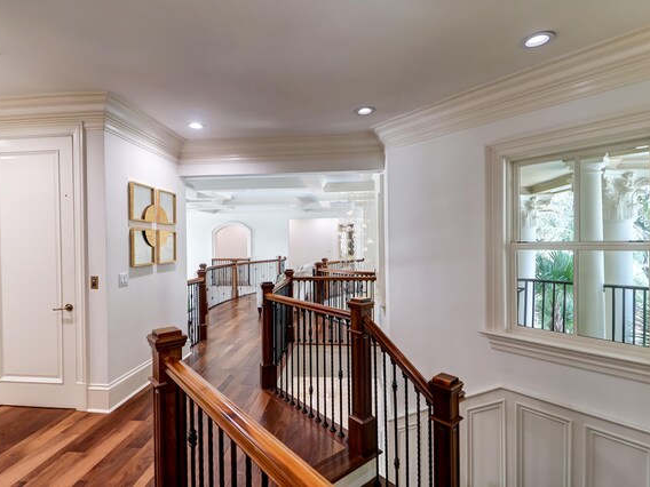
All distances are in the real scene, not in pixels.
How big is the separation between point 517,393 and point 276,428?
6.04 ft

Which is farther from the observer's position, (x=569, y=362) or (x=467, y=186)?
(x=467, y=186)

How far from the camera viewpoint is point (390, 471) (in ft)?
11.0

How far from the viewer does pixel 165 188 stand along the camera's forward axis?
352 cm

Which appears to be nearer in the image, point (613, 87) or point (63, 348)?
point (613, 87)

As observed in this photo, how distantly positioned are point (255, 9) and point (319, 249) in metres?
9.03

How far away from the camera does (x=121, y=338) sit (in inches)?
108

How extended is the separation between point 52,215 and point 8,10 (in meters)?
1.51

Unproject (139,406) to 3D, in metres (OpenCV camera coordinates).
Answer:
(-1.55, 1.36, 2.70)

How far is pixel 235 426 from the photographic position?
982 millimetres

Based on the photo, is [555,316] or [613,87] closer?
[613,87]

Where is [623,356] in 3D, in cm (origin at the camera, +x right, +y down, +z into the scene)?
(185, 70, 213)

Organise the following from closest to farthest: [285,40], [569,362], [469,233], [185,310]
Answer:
[285,40] < [569,362] < [469,233] < [185,310]

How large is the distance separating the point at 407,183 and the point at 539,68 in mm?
1283

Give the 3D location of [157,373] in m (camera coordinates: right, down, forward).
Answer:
(-0.70, 0.54, 1.35)

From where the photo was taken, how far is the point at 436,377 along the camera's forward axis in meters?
1.74

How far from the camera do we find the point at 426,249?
308 centimetres

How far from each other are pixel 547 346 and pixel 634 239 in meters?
0.89

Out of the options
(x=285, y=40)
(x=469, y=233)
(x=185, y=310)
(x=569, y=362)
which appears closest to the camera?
(x=285, y=40)

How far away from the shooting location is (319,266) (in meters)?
7.04

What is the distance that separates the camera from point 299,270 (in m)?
6.76

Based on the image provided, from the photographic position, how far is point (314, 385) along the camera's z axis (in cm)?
431

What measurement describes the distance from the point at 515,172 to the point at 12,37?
11.3 feet
